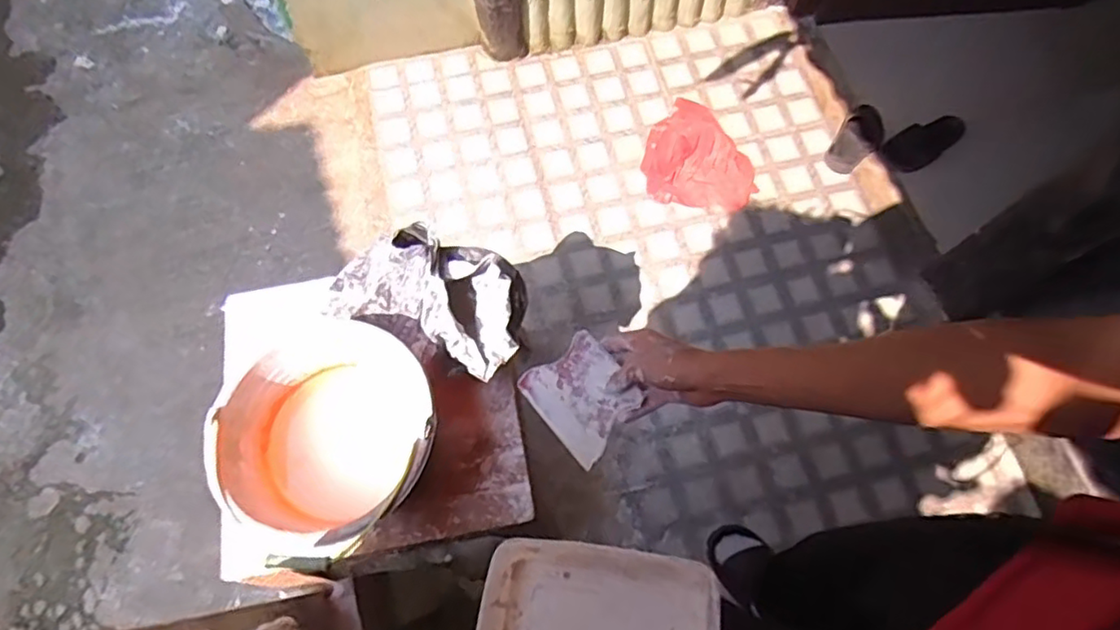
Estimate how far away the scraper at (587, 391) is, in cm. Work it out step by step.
Opposite edges: (529, 368), (602, 455)
True span ≈ 12.1 cm
Apparent span = √((602 − 529)² + (455 − 368)²) = 114 px
Focal length ≈ 630 px
Distance = focal length × true span ÷ apparent span = 630 × 12.1 ÷ 114 = 66.9 cm
